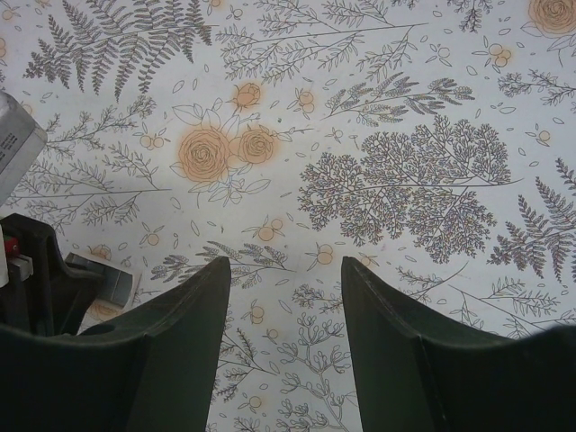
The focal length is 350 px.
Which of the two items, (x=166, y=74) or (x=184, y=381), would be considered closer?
(x=184, y=381)

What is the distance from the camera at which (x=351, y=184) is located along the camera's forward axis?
0.865 ft

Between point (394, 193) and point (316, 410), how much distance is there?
0.571 feet

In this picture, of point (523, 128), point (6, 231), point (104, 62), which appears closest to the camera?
point (6, 231)

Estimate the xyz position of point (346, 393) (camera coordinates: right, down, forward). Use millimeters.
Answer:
(43, 130, 264)

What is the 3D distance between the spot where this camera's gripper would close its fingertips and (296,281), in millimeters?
121

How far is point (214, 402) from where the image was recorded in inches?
10.70

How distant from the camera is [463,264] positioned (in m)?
0.26

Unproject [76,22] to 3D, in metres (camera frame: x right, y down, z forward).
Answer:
(-0.170, -0.158, 0.280)

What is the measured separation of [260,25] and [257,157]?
0.10 metres

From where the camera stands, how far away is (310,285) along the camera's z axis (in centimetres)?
26.6

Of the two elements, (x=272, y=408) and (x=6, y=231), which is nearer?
(x=6, y=231)

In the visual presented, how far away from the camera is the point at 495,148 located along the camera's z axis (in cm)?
25.5

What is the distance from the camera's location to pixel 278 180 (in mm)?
268

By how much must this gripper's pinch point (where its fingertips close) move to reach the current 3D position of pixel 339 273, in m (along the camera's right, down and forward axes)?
(0.040, 0.021, 0.115)

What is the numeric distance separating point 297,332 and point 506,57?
25.4 centimetres

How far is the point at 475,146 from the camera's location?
0.26m

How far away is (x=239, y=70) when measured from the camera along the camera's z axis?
27.0 cm

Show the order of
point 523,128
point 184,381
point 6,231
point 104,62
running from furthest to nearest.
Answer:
point 104,62, point 523,128, point 6,231, point 184,381

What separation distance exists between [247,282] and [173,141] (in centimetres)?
12.3

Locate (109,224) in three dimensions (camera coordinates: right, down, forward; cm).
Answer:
(-14.2, 0.4, 27.8)

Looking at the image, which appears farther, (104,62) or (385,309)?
(104,62)

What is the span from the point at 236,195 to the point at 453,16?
208 mm

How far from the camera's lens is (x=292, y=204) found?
0.27 metres

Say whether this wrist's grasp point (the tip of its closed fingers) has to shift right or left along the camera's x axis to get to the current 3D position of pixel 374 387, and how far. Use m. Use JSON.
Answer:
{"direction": "right", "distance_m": 0.024}

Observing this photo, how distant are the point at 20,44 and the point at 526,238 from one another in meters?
0.42

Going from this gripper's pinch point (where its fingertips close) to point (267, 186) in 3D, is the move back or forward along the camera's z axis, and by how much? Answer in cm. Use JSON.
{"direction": "forward", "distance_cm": 11.9}
